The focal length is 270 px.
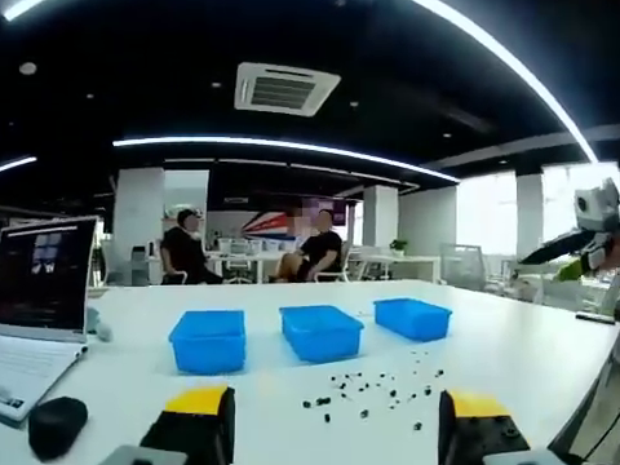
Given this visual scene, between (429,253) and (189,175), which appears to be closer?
(189,175)

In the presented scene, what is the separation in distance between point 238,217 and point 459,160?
14.097ft

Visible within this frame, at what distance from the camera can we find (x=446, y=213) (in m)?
5.04

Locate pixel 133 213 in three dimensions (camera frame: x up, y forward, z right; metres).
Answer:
(0.479, 4.503, -3.436)

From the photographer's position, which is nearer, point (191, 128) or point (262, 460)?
point (262, 460)

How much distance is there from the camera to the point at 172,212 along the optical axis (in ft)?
12.54

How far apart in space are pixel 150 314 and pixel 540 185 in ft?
17.75

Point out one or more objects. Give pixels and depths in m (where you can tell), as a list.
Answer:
- resistors (367, 385): 0.318 m
- dark mouse (57, 426)
- open laptop (26, 322)

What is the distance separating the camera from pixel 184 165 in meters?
4.88

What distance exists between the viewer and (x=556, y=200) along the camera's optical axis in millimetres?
3189

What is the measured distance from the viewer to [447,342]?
0.47 m

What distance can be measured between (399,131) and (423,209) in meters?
2.55

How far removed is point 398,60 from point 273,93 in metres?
1.24

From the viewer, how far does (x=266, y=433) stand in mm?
215

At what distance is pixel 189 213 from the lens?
2.77 m

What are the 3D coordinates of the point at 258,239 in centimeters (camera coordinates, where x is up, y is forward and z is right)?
(-13.1, 535.4, -101.4)

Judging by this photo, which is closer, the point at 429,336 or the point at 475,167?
the point at 429,336

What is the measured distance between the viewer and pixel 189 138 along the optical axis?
357.2 cm
